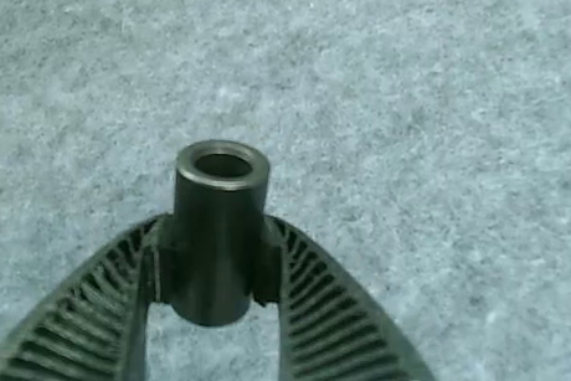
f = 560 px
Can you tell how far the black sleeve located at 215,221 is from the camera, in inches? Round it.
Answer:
4 inches
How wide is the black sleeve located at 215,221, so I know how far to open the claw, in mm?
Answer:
20 millimeters
